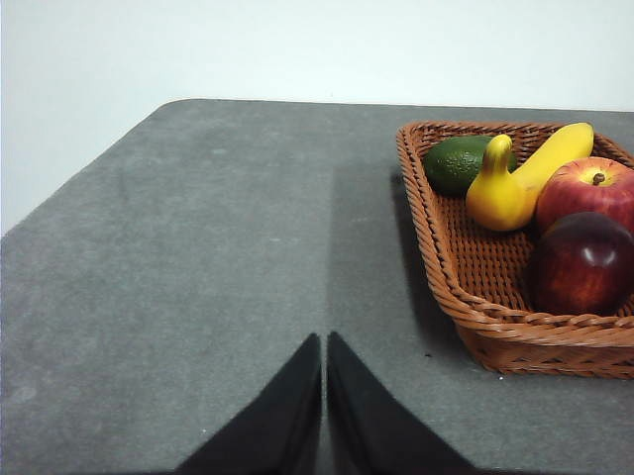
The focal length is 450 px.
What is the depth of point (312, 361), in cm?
10.3
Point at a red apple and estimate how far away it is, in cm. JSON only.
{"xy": [591, 188], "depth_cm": 30.7}
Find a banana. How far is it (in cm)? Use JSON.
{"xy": [554, 153], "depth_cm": 37.6}
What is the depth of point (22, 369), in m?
0.260
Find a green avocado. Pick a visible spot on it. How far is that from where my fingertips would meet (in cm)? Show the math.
Where the fingertips would meet: at (328, 346), depth ≈ 12.3 cm
Green avocado: at (457, 161), depth ≈ 40.3 cm
Forward = object depth − fingertip depth = 40.3 − 12.3 = 28.0 cm
Right of the fingertips ≈ 11.8 cm
Down from the fingertips ≈ -9.8 cm
Straight-line distance = √(forward² + right² + down²) = √(28.0² + 11.8² + (-9.8)²) = 31.9 cm
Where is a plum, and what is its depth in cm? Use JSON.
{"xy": [581, 263], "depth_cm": 25.0}
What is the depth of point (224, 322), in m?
0.295
